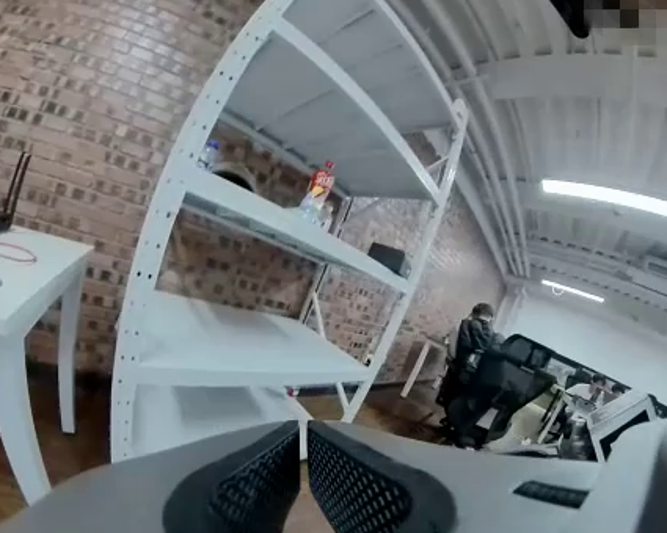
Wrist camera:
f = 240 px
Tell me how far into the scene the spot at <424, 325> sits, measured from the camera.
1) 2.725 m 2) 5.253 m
1
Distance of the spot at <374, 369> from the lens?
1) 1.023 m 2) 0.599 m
1
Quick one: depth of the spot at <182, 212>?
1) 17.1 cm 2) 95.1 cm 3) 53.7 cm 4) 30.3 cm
2
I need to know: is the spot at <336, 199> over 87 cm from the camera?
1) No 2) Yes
2
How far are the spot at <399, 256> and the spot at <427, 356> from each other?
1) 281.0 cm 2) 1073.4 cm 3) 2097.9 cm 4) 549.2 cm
1
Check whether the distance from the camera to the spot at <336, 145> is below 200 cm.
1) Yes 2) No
1
